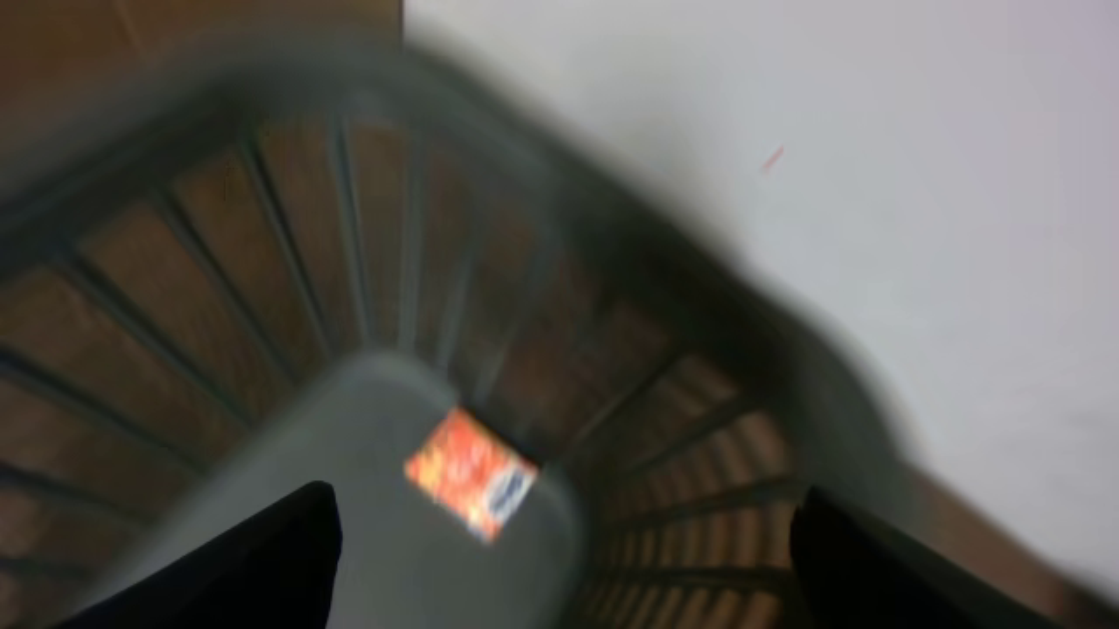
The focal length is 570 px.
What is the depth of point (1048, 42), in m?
0.267
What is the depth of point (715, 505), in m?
0.270
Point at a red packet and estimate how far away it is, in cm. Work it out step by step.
Position in the image: (464, 469)
Endpoints: (429, 439), (516, 509)
Size in pixels = √((516 − 429)² + (509 − 439)²) = 112 px
Real size ≈ 8.0 cm
Depth = focal length × real size / size in pixels = 570 × 8.0 / 112 = 40.7 cm
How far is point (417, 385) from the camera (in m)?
0.424
